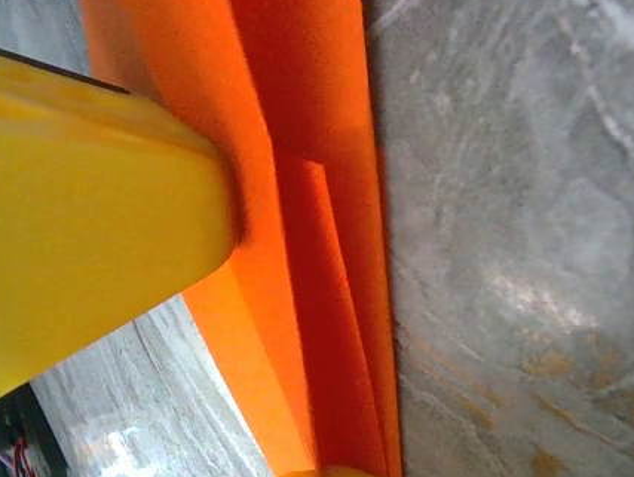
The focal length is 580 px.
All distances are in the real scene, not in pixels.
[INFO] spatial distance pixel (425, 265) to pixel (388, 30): 2.7 cm.
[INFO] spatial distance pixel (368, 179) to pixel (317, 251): 1.2 cm.
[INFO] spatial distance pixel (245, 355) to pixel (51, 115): 5.4 cm.
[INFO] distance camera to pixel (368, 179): 7.3 cm.
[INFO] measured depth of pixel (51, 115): 7.2 cm.
